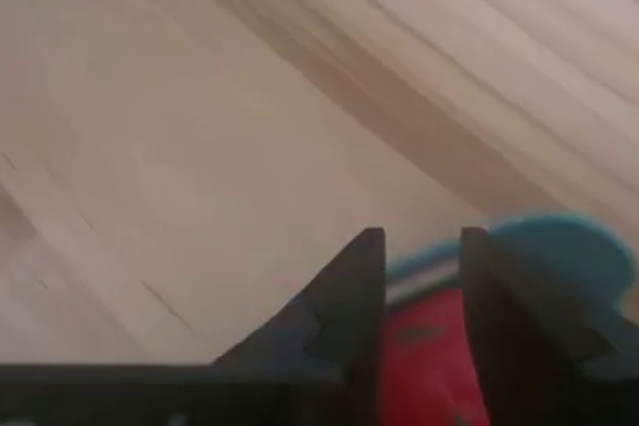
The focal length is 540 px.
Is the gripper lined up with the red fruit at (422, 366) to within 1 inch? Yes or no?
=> No
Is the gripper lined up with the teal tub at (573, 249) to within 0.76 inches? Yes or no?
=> No
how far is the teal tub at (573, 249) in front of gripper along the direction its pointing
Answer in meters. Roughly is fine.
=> Around 0.03 meters
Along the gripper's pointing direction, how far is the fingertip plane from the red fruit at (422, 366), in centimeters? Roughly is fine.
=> Around 1 centimeter
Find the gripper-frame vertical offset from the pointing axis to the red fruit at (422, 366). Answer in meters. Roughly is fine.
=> Down by 0.04 meters
